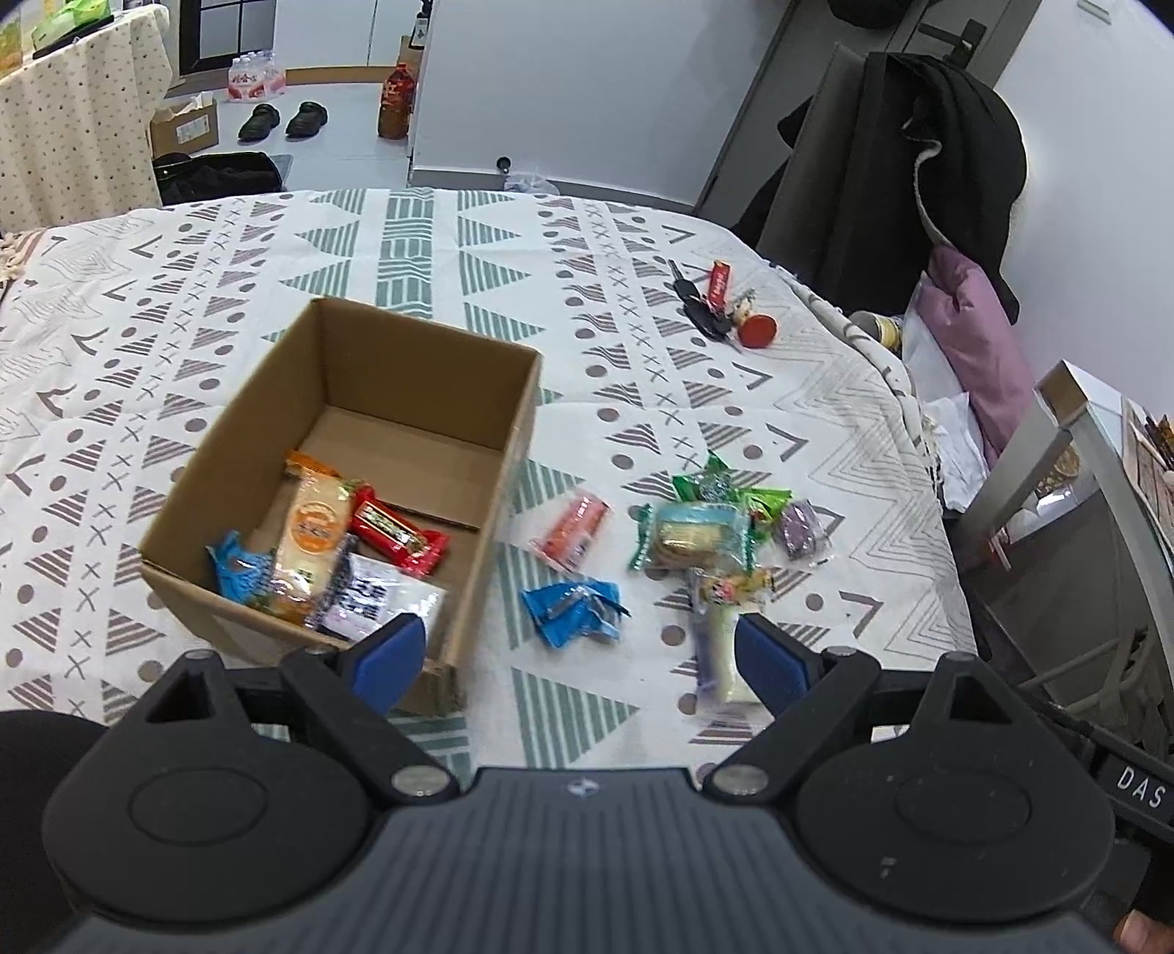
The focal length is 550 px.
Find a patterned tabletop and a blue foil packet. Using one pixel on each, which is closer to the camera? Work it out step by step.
Patterned tabletop: at (661, 309), depth ≈ 54.3 cm
Blue foil packet: at (573, 611), depth ≈ 31.1 cm
Comparison: 31.1 < 54.3
Closer: blue foil packet
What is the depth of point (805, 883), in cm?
4.1
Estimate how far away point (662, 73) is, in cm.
122.2
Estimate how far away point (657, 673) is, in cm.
32.4
